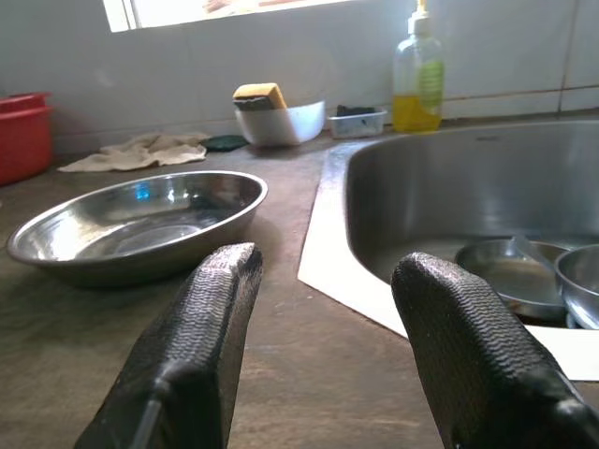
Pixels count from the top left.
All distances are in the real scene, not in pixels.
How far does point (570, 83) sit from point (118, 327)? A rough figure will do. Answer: 67 centimeters
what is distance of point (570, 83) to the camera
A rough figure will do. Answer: 57 centimeters
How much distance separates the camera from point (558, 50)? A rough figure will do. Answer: 55 centimeters
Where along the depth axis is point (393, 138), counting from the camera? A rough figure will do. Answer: 54 centimeters
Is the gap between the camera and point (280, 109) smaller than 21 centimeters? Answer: no
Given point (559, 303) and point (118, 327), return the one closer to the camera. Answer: point (118, 327)
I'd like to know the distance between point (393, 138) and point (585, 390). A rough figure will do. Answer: 45 centimeters
